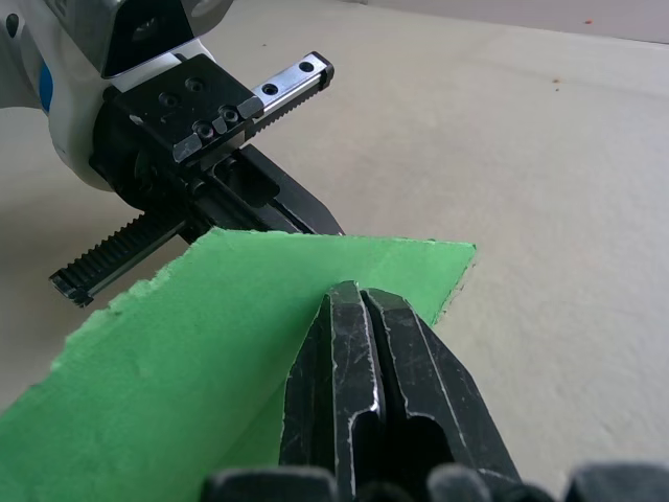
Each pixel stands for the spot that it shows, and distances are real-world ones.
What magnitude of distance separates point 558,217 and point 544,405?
0.257 ft

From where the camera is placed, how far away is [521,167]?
7.16 inches

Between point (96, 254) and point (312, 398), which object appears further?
point (96, 254)

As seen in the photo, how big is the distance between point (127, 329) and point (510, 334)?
0.109 meters

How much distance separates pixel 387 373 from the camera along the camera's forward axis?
6.6cm

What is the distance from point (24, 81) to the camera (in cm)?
16.4

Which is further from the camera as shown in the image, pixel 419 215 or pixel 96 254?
pixel 419 215

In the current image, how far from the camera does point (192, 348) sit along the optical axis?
9.5cm

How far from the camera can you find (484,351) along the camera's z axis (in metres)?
0.125

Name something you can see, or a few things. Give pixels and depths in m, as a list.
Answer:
- paper (179, 357): 0.094 m

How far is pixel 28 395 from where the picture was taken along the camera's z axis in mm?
84

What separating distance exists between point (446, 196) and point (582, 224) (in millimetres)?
53

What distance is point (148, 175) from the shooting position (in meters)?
0.140

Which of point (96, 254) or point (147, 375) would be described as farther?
point (96, 254)

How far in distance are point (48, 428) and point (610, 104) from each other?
0.839 ft

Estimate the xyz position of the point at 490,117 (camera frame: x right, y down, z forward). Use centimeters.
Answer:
(8.2, -7.0, 21.3)

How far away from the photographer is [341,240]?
115 mm

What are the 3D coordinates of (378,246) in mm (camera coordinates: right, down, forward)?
(12, -1, 116)
